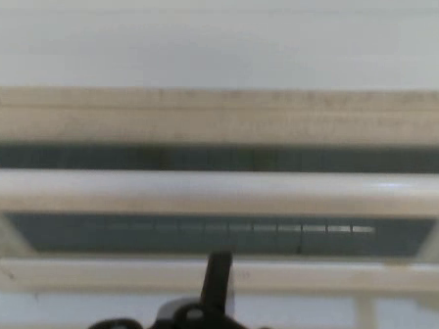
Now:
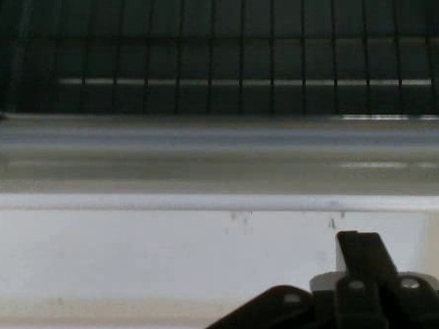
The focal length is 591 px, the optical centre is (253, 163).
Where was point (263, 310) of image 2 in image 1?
on the gripper
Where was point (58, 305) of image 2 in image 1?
out of view
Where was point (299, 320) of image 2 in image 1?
moved
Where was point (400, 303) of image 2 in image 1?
on the gripper
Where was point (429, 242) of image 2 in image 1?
out of view
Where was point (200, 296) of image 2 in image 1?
out of view
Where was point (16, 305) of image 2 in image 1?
out of view
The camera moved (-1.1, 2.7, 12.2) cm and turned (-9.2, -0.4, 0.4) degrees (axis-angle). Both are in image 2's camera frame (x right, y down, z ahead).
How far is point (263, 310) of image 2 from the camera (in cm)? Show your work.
Same point in image 1: it moves with the camera, so can't triangulate
Depth by eye: about 12.7 cm
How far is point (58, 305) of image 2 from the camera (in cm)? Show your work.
Same point in image 1: out of view, so can't triangulate
Depth by eye: about 43.8 cm
